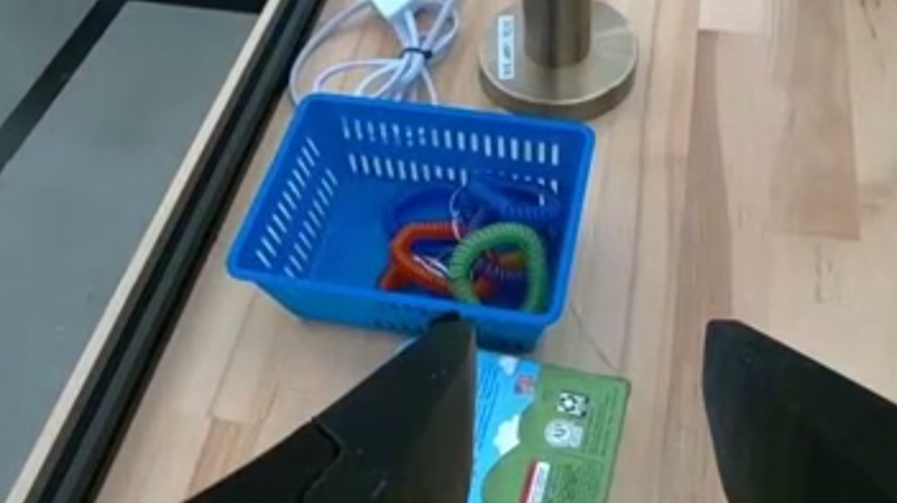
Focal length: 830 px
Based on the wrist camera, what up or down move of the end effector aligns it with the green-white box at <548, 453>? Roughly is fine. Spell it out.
Down: one hundred fifty-four millimetres

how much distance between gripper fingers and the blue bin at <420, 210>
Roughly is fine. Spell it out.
Three hundred forty-seven millimetres

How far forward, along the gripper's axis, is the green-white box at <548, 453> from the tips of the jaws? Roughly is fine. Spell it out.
One hundred ninety-four millimetres

